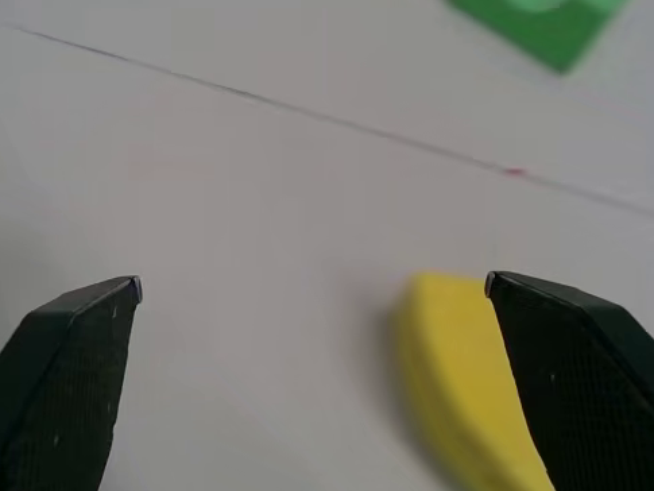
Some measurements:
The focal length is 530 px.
Along the viewing direction, how far away is pixel x=580, y=405 (meters)? Number only.
=> 0.074
Which object lies further away from the lens, pixel x=511, y=176 or pixel x=104, y=381?
=> pixel x=511, y=176
In this picture, how far from the camera is pixel x=20, y=345 (meters)? Number only.
=> 0.066
please estimate depth for pixel x=623, y=403
(Unit: meters) Number only.
=> 0.066
